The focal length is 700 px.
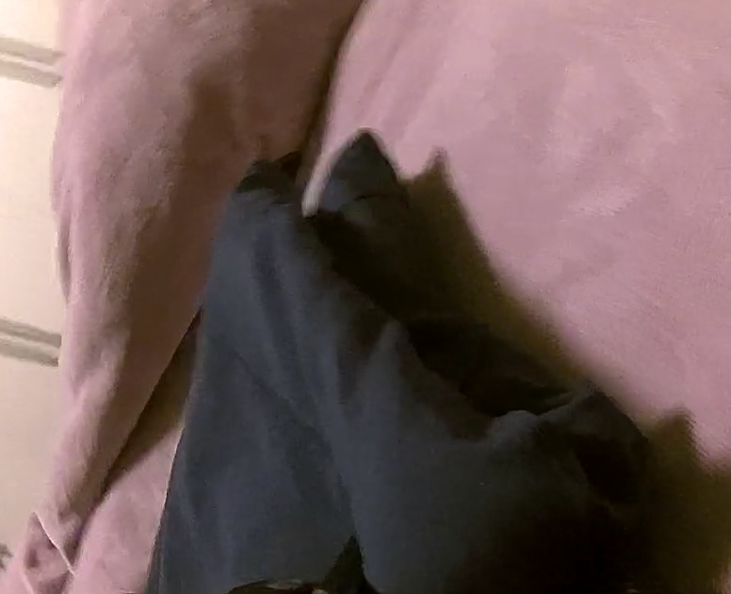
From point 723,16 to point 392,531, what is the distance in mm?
129

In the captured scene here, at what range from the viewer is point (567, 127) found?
18.7cm

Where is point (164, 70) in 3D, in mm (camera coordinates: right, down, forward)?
(-142, -160, 461)

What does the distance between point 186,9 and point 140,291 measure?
210 millimetres

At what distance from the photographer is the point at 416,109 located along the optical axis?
309 mm

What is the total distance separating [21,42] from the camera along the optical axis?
1749 millimetres

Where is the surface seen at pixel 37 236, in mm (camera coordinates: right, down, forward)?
(-973, -201, 1916)

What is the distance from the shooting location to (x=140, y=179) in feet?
1.582

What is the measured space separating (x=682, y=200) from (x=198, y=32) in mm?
403

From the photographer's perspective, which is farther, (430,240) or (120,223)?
(120,223)

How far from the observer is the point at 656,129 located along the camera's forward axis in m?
0.150

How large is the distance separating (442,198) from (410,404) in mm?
140

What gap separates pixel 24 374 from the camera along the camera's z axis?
6.574 ft

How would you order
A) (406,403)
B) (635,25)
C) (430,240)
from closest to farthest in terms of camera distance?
(406,403)
(635,25)
(430,240)

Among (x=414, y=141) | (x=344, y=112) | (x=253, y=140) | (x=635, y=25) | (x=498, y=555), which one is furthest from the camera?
(x=253, y=140)

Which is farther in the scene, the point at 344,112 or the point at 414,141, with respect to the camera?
the point at 344,112

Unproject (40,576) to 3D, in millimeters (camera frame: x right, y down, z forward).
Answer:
(-399, 316, 727)

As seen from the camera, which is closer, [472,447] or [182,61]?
[472,447]

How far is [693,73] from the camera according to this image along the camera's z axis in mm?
140

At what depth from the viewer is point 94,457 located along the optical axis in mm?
583

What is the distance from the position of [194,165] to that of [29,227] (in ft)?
5.480

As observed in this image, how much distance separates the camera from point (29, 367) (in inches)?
78.90
